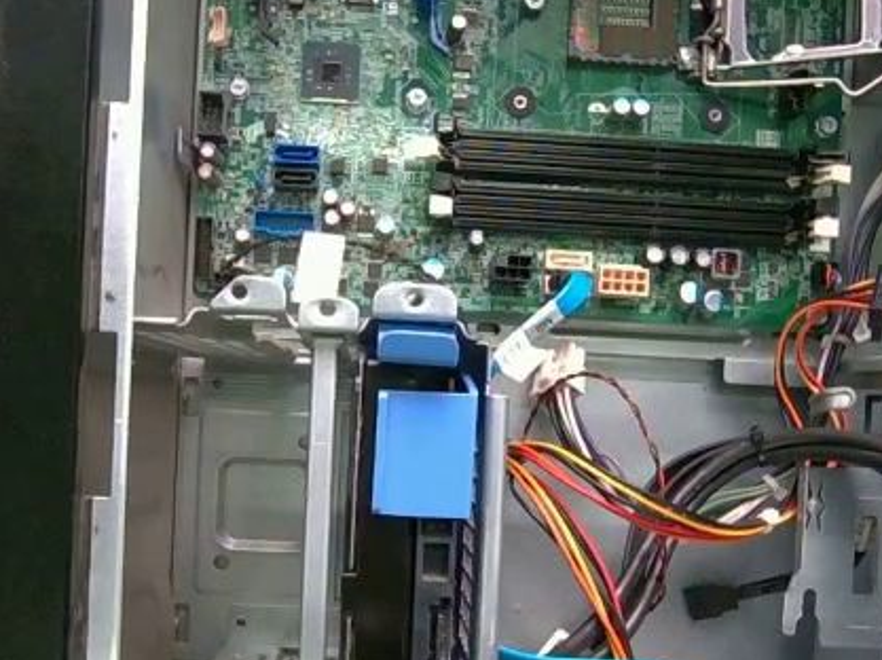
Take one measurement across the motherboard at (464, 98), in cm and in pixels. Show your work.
Actual size ≈ 24.5 cm
Opposite edges: (200, 87), (842, 114)
Size in pixels = √((842 − 200)² + (114 − 87)²) = 643 px
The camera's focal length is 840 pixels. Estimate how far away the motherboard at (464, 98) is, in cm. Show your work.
Depth = focal length × actual size ÷ size in pixels = 840 × 24.5 ÷ 643 = 32.0 cm
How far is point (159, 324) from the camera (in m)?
0.18
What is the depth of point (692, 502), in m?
0.28
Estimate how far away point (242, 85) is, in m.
0.31
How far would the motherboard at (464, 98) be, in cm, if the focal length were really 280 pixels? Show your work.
Depth = focal length × actual size ÷ size in pixels = 280 × 24.5 ÷ 643 = 10.7 cm
